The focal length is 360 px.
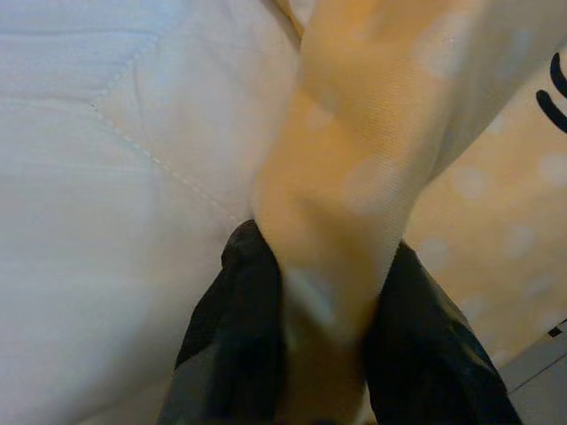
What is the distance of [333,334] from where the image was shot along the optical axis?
68mm

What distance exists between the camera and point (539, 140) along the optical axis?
105 mm

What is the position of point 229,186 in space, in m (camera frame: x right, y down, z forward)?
(-0.015, -0.007, 0.096)

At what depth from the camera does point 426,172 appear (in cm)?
6.7

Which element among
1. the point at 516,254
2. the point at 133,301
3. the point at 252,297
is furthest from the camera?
the point at 516,254

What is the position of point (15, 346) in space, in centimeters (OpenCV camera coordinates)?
(-5.5, 2.7, 7.3)

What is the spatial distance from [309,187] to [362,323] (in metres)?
0.027

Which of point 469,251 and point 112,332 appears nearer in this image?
point 112,332

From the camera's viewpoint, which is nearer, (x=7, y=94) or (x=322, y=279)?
(x=322, y=279)

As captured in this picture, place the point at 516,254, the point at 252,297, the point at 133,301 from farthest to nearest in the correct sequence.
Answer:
the point at 516,254, the point at 133,301, the point at 252,297

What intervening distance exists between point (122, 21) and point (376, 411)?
11.7cm

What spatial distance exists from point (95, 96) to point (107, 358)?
0.213 feet

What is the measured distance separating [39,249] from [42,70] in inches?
1.85

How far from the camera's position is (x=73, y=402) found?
0.245 feet

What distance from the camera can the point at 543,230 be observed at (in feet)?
0.347

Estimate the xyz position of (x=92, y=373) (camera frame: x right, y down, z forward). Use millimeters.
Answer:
(-41, 34, 77)

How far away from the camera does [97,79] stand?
0.095m

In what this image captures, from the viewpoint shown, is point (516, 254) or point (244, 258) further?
point (516, 254)

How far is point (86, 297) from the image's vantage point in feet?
0.260

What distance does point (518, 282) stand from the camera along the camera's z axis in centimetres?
11.0

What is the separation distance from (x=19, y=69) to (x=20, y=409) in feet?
0.259

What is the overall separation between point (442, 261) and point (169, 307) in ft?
0.237

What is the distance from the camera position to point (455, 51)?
64mm
